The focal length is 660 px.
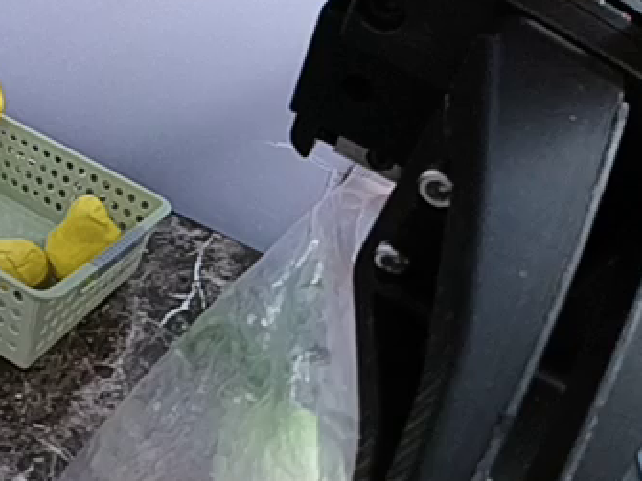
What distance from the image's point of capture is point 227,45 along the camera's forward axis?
0.75 meters

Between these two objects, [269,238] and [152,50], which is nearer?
[152,50]

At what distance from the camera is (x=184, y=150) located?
2.654ft

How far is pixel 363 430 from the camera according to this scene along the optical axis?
9.1 cm

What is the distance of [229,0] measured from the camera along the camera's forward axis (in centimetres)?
72.7

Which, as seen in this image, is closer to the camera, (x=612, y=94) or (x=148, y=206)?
(x=612, y=94)

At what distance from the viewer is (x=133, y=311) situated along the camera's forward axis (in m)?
0.58

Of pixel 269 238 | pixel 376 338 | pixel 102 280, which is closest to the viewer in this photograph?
pixel 376 338

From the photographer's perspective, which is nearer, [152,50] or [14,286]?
[14,286]

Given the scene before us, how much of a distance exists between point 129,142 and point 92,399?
431 millimetres

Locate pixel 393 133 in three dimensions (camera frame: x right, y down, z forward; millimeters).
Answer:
(13, -20, 120)

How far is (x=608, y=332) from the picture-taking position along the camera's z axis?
7.3cm

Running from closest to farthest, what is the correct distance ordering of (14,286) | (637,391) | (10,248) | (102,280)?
(637,391), (14,286), (10,248), (102,280)

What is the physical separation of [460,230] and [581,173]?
0.055 ft

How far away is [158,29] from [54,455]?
20.82 inches

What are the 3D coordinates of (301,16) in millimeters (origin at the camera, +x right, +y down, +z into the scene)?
(-21, -255, 720)

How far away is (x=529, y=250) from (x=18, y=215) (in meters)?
0.64

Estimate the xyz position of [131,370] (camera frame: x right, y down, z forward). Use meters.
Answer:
(-0.155, 0.105, 0.514)

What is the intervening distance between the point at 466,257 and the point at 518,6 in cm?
3.7

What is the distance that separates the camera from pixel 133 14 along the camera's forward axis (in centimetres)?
75.0

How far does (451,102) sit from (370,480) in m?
0.05

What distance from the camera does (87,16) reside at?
2.492ft

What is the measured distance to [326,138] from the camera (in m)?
0.13
